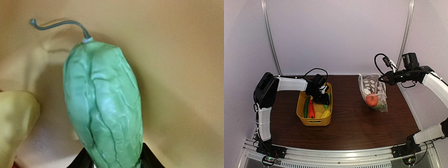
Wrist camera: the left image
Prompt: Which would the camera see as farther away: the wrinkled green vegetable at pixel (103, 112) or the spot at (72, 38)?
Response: the spot at (72, 38)

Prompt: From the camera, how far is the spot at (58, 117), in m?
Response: 0.089 m

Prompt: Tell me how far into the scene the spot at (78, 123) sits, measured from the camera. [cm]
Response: 6.2 cm

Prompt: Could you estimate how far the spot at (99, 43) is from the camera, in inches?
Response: 2.7 in

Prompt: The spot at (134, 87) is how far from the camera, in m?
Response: 0.072 m

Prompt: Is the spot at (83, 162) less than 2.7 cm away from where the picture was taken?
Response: no

